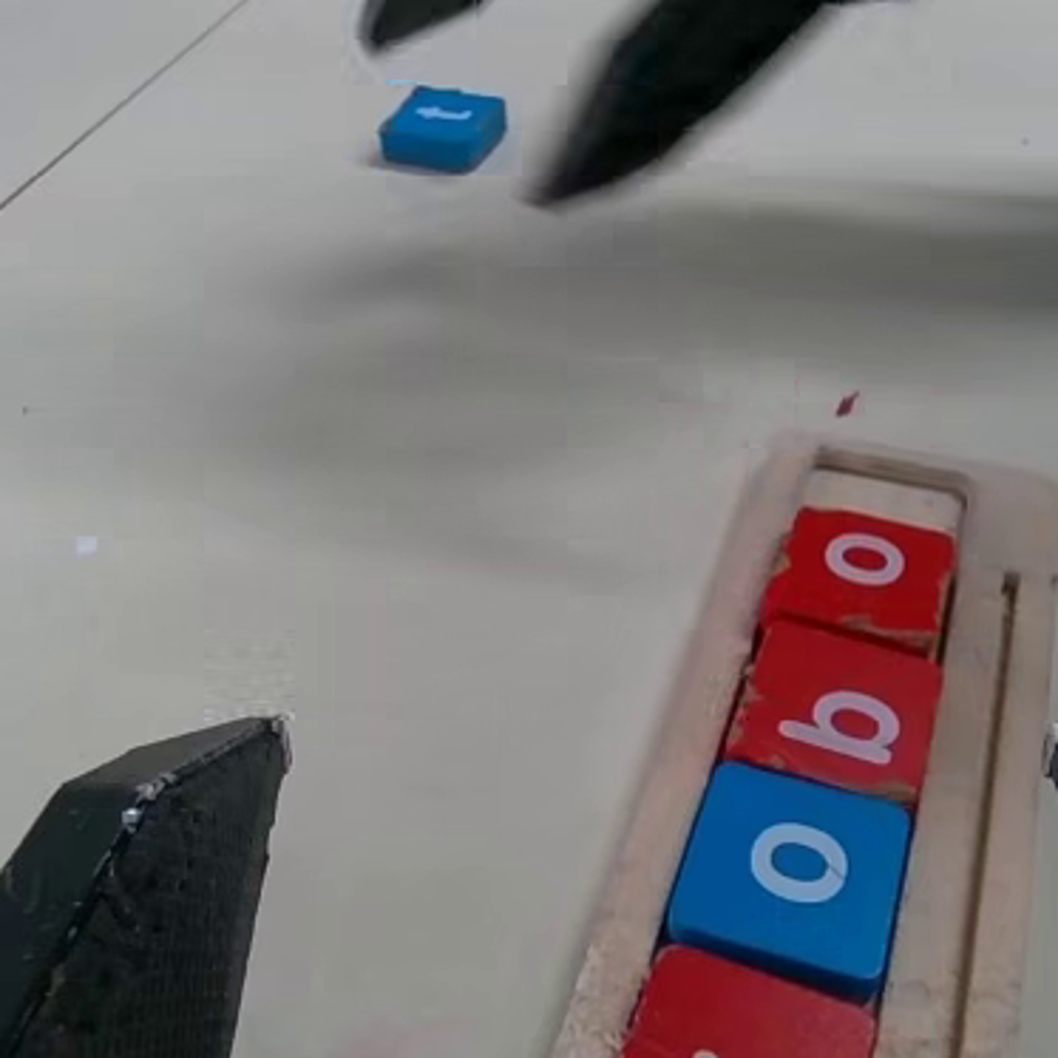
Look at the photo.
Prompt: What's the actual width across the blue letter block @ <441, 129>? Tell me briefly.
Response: The physical width of the blue letter block @ <441, 129> comes out to 0.037 metres.

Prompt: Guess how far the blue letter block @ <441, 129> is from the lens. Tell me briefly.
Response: The blue letter block @ <441, 129> sits 0.333 metres from the camera.

